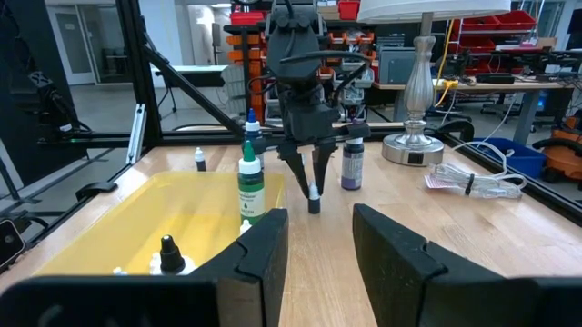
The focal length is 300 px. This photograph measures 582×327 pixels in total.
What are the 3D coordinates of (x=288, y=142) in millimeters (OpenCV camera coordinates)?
(-6, -31, 402)

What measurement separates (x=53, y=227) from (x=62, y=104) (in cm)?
44.3

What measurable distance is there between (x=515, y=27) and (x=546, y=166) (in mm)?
1903

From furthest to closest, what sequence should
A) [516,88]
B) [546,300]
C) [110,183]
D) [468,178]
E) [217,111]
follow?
[516,88], [217,111], [110,183], [468,178], [546,300]

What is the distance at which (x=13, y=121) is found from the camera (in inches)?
89.30

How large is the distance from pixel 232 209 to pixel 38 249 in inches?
9.62

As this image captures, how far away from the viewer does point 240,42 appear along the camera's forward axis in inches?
97.88

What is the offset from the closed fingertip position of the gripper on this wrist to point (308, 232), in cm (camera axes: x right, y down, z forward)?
(1.1, 7.2, 28.2)

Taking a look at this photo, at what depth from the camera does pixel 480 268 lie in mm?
62

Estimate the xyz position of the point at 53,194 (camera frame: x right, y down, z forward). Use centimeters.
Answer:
(-191.8, 24.2, 232.6)

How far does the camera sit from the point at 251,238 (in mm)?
75

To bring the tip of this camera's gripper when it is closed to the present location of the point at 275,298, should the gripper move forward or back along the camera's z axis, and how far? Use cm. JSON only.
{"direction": "back", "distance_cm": 3.4}

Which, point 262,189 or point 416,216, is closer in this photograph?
point 262,189

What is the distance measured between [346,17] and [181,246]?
209.0 centimetres

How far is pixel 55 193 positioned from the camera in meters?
2.359

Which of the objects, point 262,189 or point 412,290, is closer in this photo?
point 412,290

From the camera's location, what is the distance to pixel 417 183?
0.524 metres

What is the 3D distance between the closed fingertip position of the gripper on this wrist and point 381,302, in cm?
3.8

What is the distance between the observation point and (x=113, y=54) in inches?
188.83

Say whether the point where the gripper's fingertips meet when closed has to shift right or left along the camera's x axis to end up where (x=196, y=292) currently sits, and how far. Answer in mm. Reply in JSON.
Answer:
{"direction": "left", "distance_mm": 22}

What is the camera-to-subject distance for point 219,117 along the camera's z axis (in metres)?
0.714

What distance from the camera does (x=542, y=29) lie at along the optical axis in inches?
150.93

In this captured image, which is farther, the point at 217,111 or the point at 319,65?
the point at 217,111

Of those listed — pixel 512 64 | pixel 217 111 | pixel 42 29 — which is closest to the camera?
pixel 217 111

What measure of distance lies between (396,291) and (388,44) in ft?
8.362

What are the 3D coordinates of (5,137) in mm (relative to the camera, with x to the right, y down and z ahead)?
(-2179, -205, 2211)

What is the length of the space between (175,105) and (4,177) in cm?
234.2
